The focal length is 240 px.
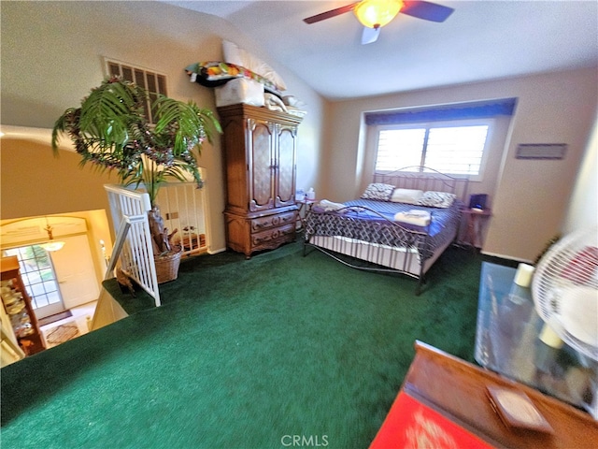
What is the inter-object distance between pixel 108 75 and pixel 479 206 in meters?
4.62

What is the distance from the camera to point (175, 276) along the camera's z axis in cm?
247

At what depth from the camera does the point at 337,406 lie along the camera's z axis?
1.28 metres

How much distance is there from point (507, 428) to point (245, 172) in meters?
2.75

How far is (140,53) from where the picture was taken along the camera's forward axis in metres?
2.24

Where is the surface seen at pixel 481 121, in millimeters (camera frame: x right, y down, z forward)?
(2654, -1500, 3428)

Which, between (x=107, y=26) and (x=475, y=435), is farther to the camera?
(x=107, y=26)

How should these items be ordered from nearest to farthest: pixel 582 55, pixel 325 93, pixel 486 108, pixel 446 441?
pixel 446 441 → pixel 582 55 → pixel 486 108 → pixel 325 93

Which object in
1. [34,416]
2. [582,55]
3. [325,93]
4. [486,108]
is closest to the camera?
[34,416]

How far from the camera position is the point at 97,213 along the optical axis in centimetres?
390

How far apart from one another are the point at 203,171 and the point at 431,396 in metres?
2.90

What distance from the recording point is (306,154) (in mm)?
4152

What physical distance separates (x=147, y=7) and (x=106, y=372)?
3.02m

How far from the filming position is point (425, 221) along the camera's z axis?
224 cm

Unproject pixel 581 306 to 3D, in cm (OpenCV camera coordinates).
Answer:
(99, 29, 83)

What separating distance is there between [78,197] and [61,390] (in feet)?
5.63

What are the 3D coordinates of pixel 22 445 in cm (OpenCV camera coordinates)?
(-125, 100, 107)

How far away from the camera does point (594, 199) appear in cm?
182

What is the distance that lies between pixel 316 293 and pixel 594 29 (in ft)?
11.1

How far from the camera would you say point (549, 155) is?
285 cm

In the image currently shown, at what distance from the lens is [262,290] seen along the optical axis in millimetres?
2359

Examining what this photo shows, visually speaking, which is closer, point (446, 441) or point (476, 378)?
point (446, 441)

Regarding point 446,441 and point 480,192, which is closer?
point 446,441
